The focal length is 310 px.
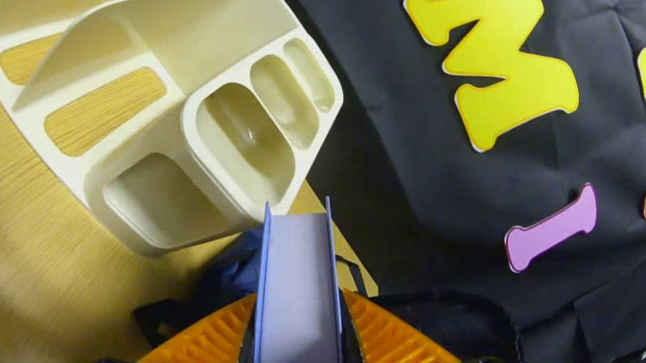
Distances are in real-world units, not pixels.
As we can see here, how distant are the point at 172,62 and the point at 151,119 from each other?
0.306 ft

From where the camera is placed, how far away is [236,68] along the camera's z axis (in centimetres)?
19.0

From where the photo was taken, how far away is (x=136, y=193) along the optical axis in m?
0.182

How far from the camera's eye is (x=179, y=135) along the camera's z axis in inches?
5.75

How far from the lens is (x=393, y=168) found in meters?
0.565

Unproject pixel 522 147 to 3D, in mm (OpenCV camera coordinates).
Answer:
(405, -73, 514)

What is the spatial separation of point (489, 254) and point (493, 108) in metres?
0.372

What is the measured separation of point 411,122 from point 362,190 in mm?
183

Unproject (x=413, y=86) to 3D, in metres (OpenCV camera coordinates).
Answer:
(0.162, -0.188, 0.496)

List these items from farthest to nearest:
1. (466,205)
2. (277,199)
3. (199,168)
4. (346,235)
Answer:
(346,235)
(466,205)
(277,199)
(199,168)

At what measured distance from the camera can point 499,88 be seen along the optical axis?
0.477 metres

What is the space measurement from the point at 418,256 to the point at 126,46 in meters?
0.717

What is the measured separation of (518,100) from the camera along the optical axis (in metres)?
0.480

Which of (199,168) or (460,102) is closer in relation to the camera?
(199,168)

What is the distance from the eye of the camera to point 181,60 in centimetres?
30.8

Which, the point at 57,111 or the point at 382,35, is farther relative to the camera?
the point at 382,35

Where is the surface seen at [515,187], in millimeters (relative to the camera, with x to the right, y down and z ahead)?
(399, 16, 538)

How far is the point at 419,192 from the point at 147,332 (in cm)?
53.2

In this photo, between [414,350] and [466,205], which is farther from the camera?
[466,205]

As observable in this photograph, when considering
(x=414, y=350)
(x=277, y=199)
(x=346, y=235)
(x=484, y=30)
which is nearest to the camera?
(x=414, y=350)

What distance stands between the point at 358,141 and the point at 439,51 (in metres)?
0.243

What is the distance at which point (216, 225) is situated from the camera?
190 mm

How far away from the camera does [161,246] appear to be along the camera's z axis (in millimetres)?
207
